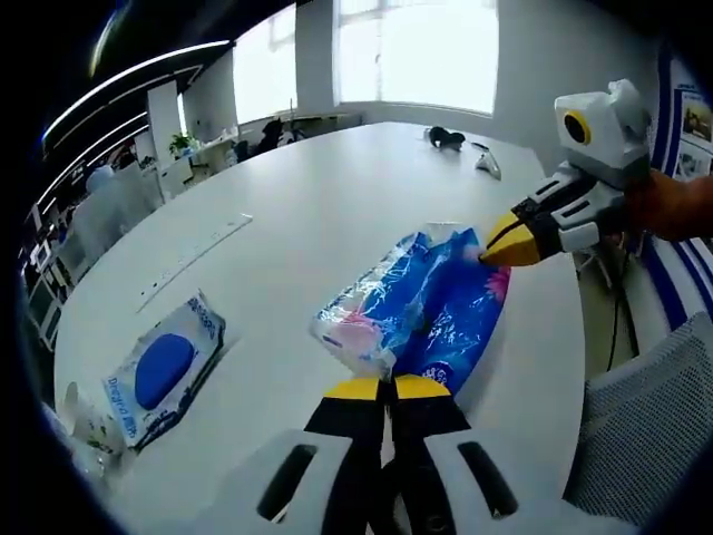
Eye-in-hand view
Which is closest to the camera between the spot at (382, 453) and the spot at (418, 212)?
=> the spot at (382, 453)
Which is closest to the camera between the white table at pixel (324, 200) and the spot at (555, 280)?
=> the spot at (555, 280)
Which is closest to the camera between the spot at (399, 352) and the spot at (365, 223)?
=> the spot at (399, 352)
